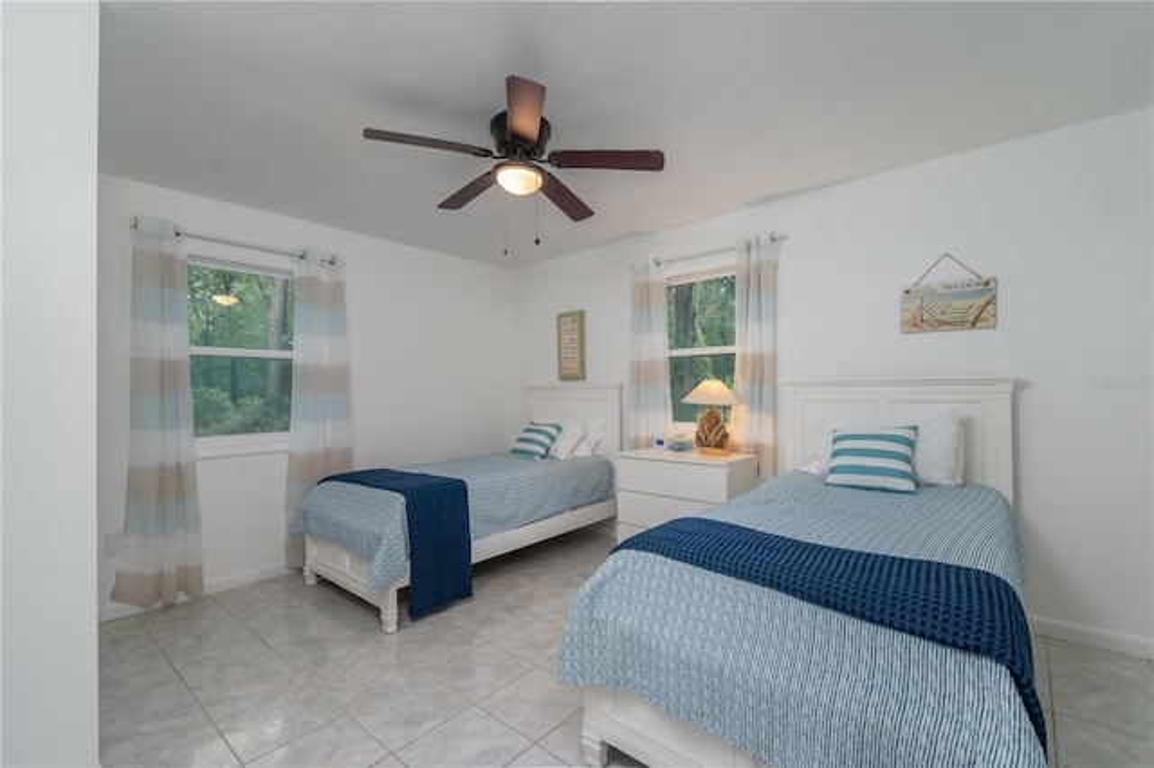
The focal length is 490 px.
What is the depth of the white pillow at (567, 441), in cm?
397.9
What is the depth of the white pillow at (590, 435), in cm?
410.5
